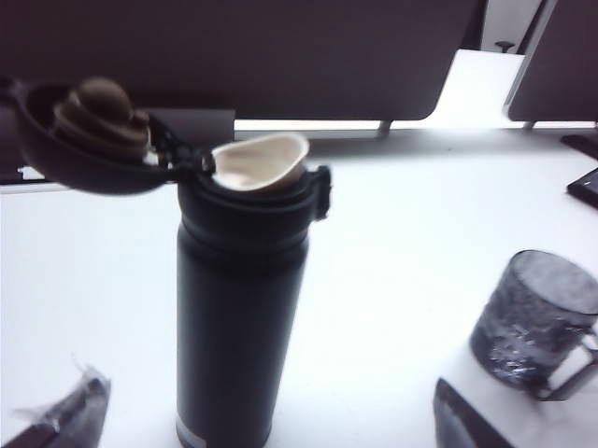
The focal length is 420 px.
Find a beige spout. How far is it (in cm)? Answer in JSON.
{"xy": [259, 159], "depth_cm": 19.2}
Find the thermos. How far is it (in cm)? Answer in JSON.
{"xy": [241, 309], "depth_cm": 19.2}
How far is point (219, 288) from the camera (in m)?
0.19
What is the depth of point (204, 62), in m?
0.60
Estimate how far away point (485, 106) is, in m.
1.09
